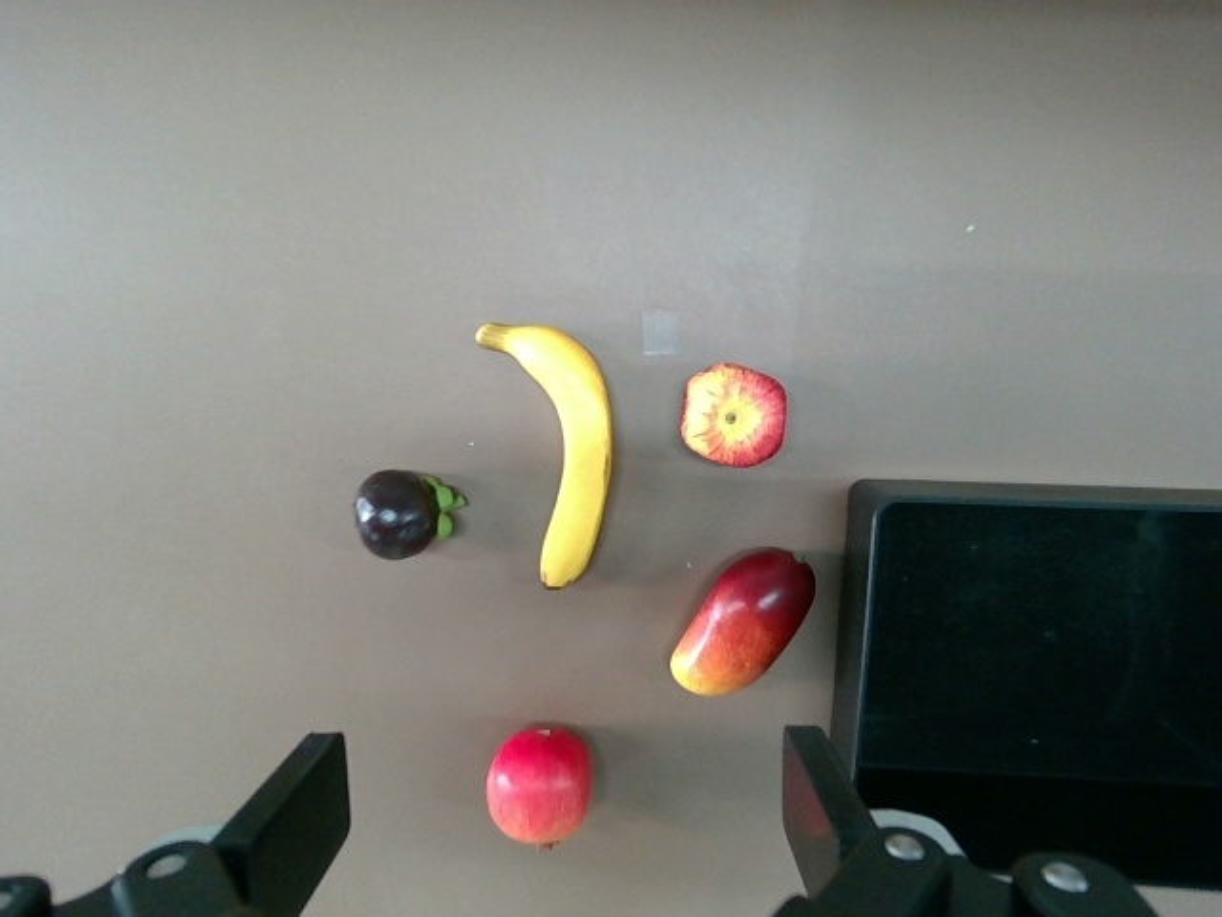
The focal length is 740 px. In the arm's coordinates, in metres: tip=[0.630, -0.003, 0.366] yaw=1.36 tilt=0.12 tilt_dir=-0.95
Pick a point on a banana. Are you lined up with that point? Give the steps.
Banana: pixel (548, 354)
Where the gripper would land: (644, 462)
Error right in the picture ≈ -0.062 m
Error up in the picture ≈ 0.078 m
Picture right, in the arm's axes = (cos(yaw), sin(yaw)) = (cos(1.36), sin(1.36)) = (0.209, 0.978)
Picture up, in the arm's axes = (-sin(yaw), cos(yaw)) = (-0.978, 0.209)
Move = error right * picture right + error up * picture up = -0.062 * (0.209, 0.978) + 0.078 * (-0.978, 0.209) = (-0.089, -0.044) m
Goal = tip + move = (0.630, -0.003) + (-0.089, -0.044) = (0.541, -0.047) m
Length of the move = sqrt((-0.089)^2 + (-0.044)^2) = 0.099 m
Lined up (within 0.02 m)? 0.099 >= 0.02, so no
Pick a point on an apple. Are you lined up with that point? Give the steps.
Apple: pixel (541, 774)
Where the gripper would land: (644, 462)
Error right in the picture ≈ -0.072 m
Error up in the picture ≈ -0.211 m
Picture right, in the arm's axes = (cos(yaw), sin(yaw)) = (cos(1.36), sin(1.36)) = (0.209, 0.978)
Picture up, in the arm's axes = (-sin(yaw), cos(yaw)) = (-0.978, 0.209)
Move = error right * picture right + error up * picture up = -0.072 * (0.209, 0.978) + (-0.211) * (-0.978, 0.209) = (0.191, -0.115) m
Goal = tip + move = (0.630, -0.003) + (0.191, -0.115) = (0.821, -0.118) m
Length of the move = sqrt(0.191^2 + (-0.115)^2) = 0.223 m
Lined up (within 0.02 m)? 0.223 >= 0.02, so no
